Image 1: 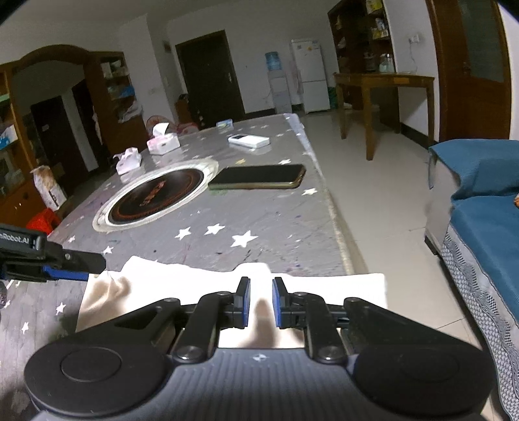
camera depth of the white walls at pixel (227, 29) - 3.5 m.
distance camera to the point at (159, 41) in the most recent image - 3.2 m.
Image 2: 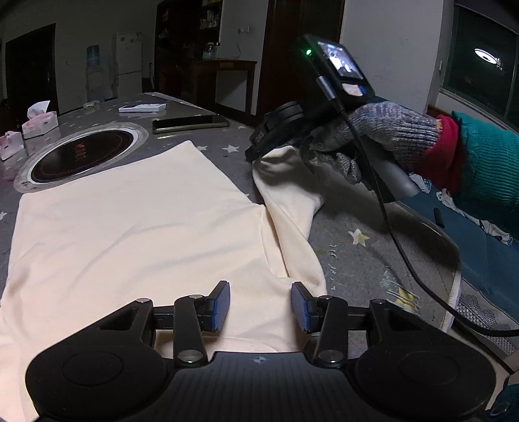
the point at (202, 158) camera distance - 0.3 m.
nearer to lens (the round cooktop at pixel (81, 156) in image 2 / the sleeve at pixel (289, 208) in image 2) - The sleeve.
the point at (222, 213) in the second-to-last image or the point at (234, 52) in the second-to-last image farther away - The point at (234, 52) in the second-to-last image.
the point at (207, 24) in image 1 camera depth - 3.4 m.
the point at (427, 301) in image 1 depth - 0.8 m.
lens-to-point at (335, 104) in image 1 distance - 4.0 m.
